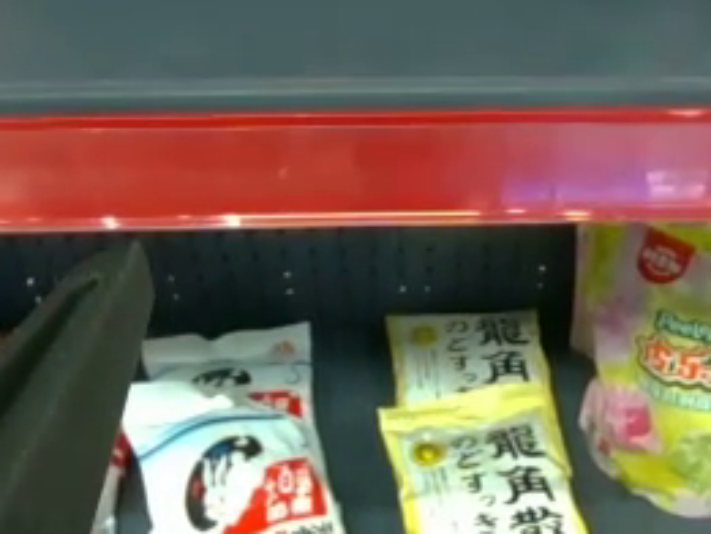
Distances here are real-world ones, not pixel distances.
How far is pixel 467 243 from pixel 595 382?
0.495 ft

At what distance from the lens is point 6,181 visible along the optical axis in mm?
313

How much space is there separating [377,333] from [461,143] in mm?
452

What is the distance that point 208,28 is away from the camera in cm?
34.7

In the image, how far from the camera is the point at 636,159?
304 mm

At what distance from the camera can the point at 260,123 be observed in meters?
0.304

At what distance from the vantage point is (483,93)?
304 mm

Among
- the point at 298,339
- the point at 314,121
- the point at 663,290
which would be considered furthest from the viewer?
the point at 298,339

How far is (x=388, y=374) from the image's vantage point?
71.5 centimetres

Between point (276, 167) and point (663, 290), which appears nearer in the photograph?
point (276, 167)

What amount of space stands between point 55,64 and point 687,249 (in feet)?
1.327

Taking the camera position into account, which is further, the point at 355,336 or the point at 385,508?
the point at 355,336

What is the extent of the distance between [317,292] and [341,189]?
0.435 meters

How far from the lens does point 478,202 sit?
1.014ft

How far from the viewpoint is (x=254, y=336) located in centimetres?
72.4

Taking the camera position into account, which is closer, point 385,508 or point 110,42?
point 110,42

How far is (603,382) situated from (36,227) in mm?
424

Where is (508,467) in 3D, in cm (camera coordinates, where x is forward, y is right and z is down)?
(62.6, 10.9, 14.2)

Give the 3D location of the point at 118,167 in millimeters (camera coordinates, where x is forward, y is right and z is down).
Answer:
(309, -77, -32)

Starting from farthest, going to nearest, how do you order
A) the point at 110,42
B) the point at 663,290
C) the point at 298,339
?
the point at 298,339
the point at 663,290
the point at 110,42

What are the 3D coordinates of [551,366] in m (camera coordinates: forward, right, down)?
(0.716, 0.159, 0.081)

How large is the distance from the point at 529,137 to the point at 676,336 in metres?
0.308

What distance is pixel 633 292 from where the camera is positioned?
1.900 ft
